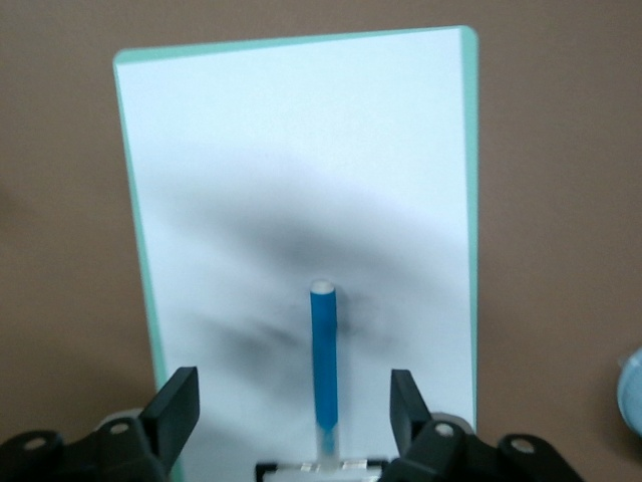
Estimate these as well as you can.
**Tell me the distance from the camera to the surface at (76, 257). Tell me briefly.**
Depth: 0.260 metres.

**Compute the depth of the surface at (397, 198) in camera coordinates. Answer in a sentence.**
It's 0.246 metres away.

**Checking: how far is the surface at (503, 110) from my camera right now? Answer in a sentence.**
The surface at (503, 110) sits about 0.238 metres away.

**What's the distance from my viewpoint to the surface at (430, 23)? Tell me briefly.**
Somewhere near 0.231 metres.

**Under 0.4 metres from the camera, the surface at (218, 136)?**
yes

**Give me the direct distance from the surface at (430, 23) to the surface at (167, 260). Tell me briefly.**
Roughly 0.222 metres in a straight line.

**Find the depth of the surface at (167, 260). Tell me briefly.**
Somewhere near 0.257 metres.

